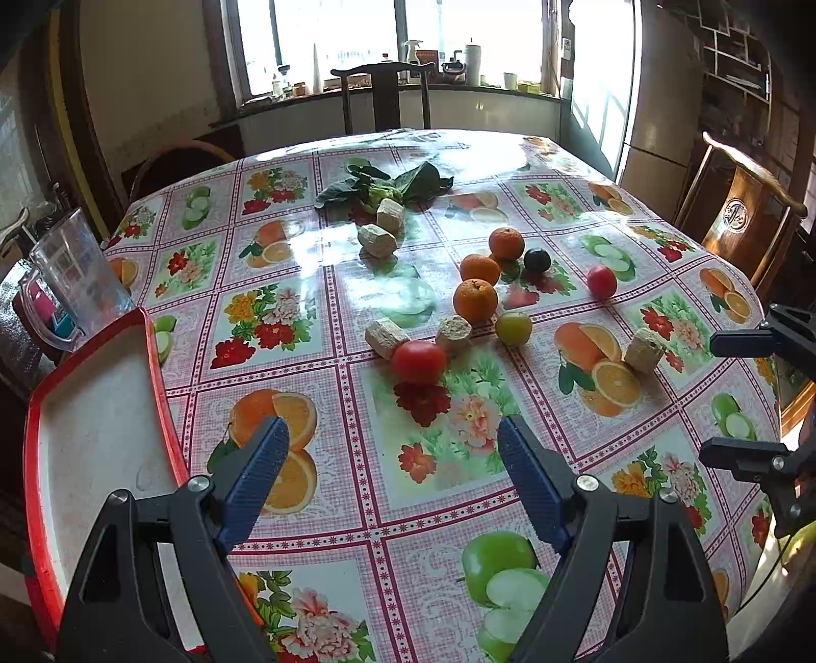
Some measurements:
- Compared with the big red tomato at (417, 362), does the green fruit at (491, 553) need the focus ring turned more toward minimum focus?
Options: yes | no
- yes
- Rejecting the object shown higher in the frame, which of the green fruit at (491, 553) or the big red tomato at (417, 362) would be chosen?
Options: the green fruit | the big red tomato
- the green fruit
